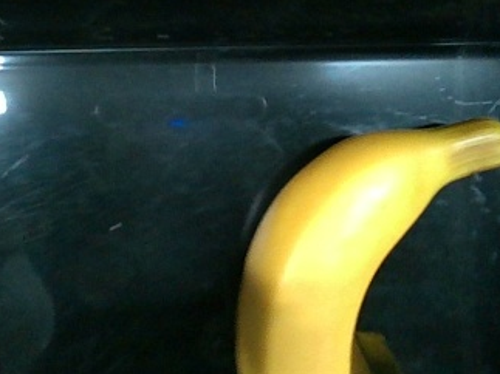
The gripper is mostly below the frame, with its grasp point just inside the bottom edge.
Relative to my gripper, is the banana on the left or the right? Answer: right
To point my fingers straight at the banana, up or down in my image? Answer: up
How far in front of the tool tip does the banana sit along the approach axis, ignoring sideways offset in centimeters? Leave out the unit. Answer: 2.0
